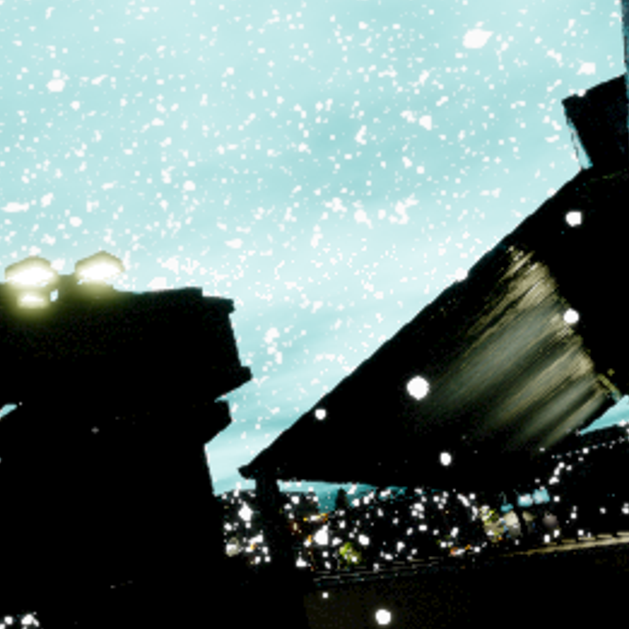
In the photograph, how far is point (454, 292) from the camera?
37.6 feet

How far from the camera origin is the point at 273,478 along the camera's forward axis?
40.1ft

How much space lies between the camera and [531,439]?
26554 mm

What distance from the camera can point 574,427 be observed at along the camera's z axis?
31.0 metres

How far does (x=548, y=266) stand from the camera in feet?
42.6

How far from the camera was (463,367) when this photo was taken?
14.6m

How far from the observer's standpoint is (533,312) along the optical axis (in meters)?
14.6

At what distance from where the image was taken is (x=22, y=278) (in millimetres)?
13785
